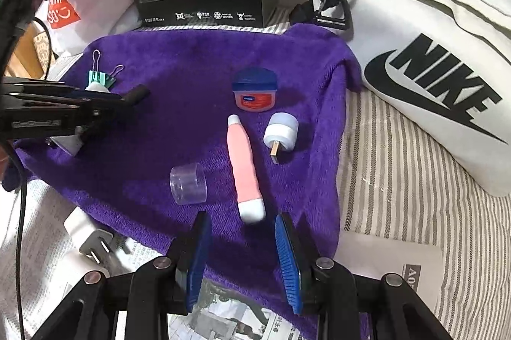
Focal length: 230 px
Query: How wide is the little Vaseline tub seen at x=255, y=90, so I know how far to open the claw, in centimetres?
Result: I'd put it at 3.5 cm.
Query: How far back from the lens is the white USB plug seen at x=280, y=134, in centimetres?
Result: The depth is 15.7 cm.
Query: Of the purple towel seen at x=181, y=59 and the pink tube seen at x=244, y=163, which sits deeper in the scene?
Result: the purple towel
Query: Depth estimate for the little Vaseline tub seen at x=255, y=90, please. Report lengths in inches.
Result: 6.9 in from the camera.
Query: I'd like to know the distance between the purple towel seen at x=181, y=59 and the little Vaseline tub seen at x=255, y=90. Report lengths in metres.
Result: It comes to 0.125 m.
